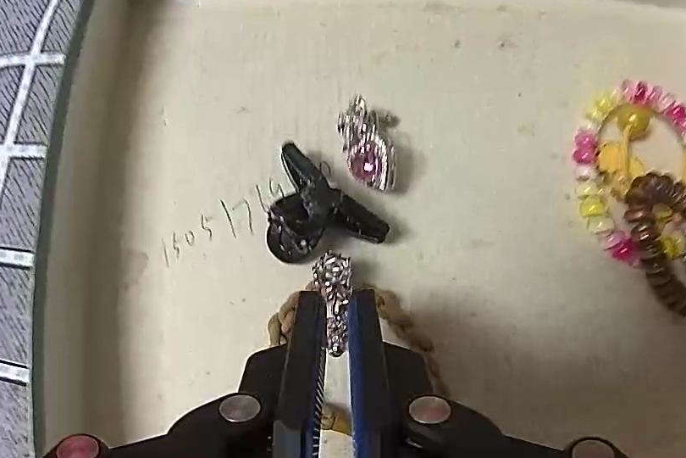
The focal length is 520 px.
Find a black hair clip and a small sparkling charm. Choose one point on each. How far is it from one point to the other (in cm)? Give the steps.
Black hair clip: pixel (318, 203), depth ≈ 15.6 cm
Small sparkling charm: pixel (333, 271), depth ≈ 15.9 cm
Offset in the image plane ≈ 2.1 cm
Depth offset = 15.9 − 15.6 = 0.3 cm
Distance = √(offset in the image plane² + depth offset²) = √(2.1² + 0.3²) = 2.1 cm
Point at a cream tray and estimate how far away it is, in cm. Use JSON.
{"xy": [505, 34], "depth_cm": 20.2}
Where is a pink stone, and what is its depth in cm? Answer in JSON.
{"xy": [373, 157], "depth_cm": 17.0}
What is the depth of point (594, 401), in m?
0.15
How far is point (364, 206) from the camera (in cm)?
16.2
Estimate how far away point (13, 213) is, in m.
0.17
